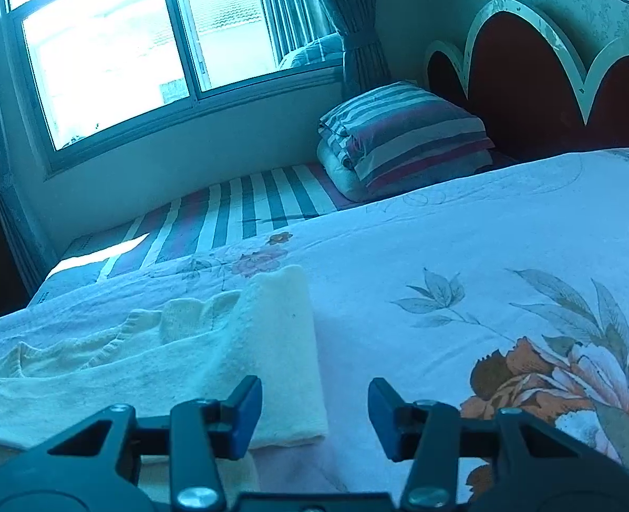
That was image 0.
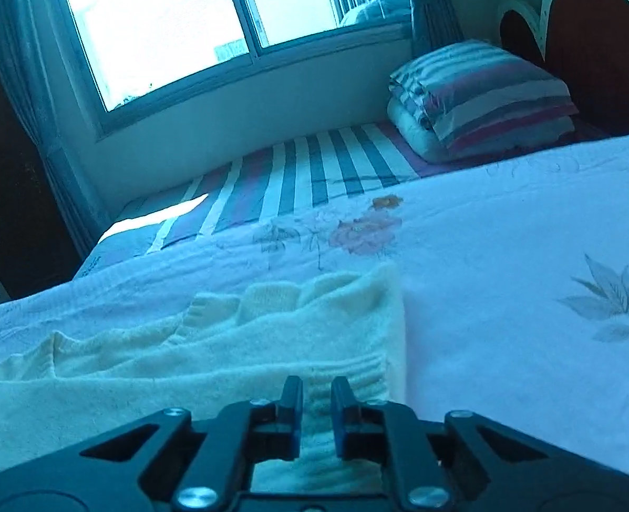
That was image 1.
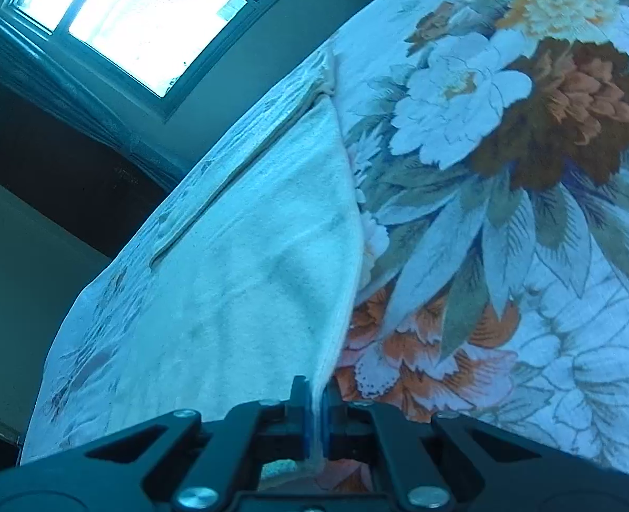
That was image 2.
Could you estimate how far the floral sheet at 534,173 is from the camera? 0.16 metres
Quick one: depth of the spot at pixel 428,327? 0.17 metres
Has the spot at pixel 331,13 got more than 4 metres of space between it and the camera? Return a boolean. false
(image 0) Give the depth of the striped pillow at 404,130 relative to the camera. 1.24 metres
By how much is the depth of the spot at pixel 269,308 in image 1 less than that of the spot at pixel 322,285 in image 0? 0.08 metres
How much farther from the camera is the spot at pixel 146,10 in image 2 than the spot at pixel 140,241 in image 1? 0.52 metres
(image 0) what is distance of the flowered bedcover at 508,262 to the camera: 0.31 metres
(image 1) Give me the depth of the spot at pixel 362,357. 0.19 metres
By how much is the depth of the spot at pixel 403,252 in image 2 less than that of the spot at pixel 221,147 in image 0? 1.69 metres
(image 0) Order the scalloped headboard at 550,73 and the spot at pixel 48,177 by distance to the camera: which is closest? the scalloped headboard at 550,73
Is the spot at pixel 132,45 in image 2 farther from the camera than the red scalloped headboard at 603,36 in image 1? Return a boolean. true
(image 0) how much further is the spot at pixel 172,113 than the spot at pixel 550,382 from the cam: 1.62 metres
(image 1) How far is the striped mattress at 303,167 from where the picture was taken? 1.49 metres
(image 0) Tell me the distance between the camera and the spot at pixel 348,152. 1.33 metres
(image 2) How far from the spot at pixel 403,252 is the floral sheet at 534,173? 0.08 metres
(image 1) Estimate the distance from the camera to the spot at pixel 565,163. 0.33 metres
